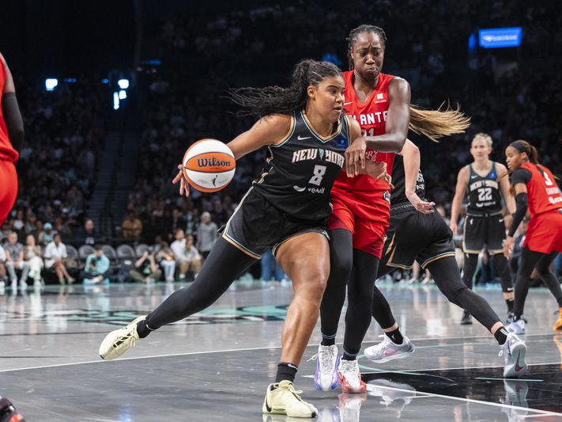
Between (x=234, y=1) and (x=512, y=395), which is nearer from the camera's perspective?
(x=512, y=395)

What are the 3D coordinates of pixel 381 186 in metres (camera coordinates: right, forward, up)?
(0.64, 5.40, 0.16)

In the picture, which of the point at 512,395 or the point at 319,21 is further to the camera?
the point at 319,21

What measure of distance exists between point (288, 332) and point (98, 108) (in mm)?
23120

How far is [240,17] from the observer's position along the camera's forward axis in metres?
29.0

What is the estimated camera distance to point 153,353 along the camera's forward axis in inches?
268

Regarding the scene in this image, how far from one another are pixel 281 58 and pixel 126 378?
2242 cm

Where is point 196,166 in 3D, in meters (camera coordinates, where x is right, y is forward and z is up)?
(-0.48, 4.74, 0.25)

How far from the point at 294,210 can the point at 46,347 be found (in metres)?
3.37

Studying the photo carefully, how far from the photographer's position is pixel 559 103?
23052 mm

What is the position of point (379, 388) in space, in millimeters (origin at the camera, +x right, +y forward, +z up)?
(605, 5206, -1092)

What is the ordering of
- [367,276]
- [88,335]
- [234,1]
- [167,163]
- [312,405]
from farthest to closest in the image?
[234,1] → [167,163] → [88,335] → [367,276] → [312,405]

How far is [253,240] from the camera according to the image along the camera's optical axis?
4.78m

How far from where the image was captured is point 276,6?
94.7ft

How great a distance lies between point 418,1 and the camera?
27.1m

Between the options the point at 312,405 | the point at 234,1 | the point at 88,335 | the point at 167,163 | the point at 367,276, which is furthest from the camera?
the point at 234,1

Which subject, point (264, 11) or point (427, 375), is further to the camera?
point (264, 11)

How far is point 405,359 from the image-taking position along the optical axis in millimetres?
6483

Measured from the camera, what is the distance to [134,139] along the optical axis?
2678 cm

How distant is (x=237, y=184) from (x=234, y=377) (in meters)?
18.5

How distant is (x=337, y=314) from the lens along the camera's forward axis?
521cm

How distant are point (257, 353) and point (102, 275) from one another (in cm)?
1286

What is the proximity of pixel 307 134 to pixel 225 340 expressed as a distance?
344 cm
